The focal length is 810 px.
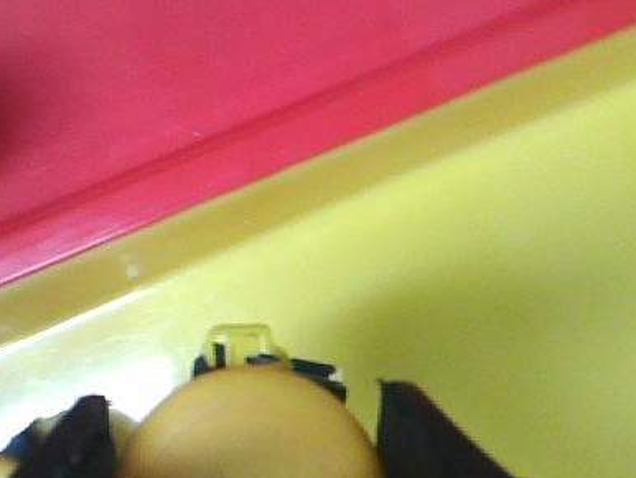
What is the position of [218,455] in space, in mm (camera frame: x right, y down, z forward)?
(-12, 27, 99)

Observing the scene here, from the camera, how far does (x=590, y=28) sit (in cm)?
25.6

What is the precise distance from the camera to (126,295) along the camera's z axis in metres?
0.261

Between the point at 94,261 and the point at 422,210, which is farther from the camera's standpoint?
the point at 422,210

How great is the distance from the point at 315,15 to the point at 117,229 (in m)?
0.102

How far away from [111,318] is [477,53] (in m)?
0.142

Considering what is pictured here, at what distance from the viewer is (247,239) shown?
265mm

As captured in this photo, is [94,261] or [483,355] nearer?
[94,261]

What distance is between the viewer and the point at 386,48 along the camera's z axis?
0.907 ft

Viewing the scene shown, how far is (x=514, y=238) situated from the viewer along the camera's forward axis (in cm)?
27.2

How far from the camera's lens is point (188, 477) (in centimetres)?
8.9

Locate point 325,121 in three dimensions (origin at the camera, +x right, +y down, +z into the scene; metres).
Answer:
(0.002, -0.035, 0.244)

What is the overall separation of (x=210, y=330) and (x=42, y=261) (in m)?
0.059

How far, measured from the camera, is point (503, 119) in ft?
0.892

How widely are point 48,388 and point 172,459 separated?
0.174m

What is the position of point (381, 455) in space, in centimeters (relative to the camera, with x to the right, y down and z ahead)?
(0.9, 3.0, 11.6)

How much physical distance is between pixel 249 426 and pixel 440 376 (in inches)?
6.74

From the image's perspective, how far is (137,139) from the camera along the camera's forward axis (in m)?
0.267

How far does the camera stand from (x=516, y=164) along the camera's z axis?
0.905 feet

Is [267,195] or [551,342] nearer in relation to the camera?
[267,195]

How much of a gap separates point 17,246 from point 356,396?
0.115 m
